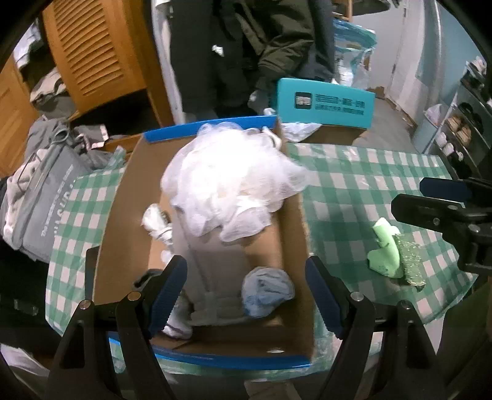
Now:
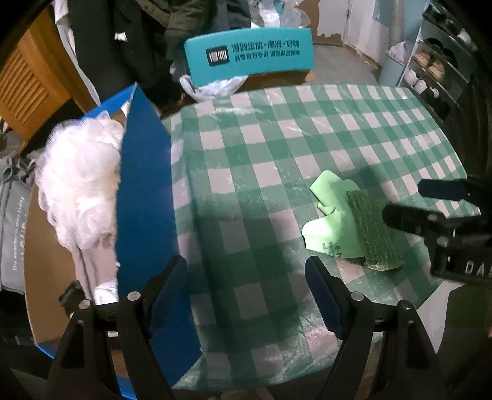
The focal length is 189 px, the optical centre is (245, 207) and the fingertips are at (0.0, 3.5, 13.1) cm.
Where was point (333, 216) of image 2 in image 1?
[385, 249]
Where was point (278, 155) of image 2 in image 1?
[354, 201]
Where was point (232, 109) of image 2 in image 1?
[324, 156]
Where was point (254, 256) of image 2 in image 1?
[340, 268]
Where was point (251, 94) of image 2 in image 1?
[337, 148]
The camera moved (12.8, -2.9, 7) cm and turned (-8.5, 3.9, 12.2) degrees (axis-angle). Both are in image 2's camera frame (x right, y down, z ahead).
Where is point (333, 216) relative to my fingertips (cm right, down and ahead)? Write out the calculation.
Same point in image 1: (385, 249)
Lens distortion: too large to triangulate
Estimated depth ~ 20.2 cm
Right of the camera ~ 10.2 cm
Down from the camera ~ 1.1 cm
From the fingertips = (right, down, depth) - fingertips = (10.2, 1.1, 20.2) - (0.0, 3.5, 13.1) = (10.2, -2.4, 7.1) cm
Between the fingers? no
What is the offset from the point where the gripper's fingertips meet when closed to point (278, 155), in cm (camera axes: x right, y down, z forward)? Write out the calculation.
Same point in image 1: (354, 201)
Lens distortion: too large to triangulate
Estimated depth ~ 24.6 cm
Right of the camera ~ 4.5 cm
Down from the camera ~ -7.0 cm
From the fingertips = (right, down, depth) - fingertips = (4.5, -7.0, 24.6) - (0.0, 3.5, 13.1) = (4.5, -10.5, 11.5) cm
Between the fingers? no
